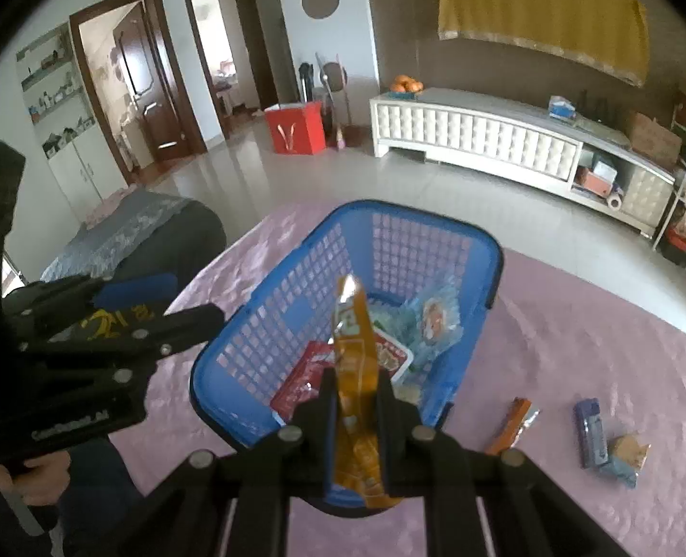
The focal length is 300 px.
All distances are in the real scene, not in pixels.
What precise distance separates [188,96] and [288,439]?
305.5 cm

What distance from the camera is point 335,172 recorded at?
1642mm

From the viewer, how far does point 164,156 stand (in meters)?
2.764

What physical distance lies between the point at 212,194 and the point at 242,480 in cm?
204.9

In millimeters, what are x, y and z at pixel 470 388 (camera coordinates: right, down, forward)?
(138, 118, 280)

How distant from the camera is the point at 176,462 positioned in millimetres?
258

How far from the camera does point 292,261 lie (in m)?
0.272

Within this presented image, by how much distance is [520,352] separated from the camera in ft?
0.969

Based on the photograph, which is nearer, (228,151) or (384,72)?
(384,72)

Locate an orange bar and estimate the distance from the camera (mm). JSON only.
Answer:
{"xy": [514, 422], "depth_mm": 227}

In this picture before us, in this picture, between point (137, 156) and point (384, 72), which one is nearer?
point (384, 72)

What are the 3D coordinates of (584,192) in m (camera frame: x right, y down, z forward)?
(1.237, -0.483, 1.087)

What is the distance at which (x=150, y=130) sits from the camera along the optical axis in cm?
251.1

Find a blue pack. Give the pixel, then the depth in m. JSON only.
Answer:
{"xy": [591, 431], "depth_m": 0.194}

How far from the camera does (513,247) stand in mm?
1041

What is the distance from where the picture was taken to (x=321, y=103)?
1.676 m

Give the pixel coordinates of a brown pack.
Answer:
(630, 450)

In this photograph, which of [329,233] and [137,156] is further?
[137,156]

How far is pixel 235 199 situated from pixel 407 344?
1644mm

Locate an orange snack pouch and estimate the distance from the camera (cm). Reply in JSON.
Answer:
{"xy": [354, 360], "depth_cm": 10.3}

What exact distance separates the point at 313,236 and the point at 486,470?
25.9 cm
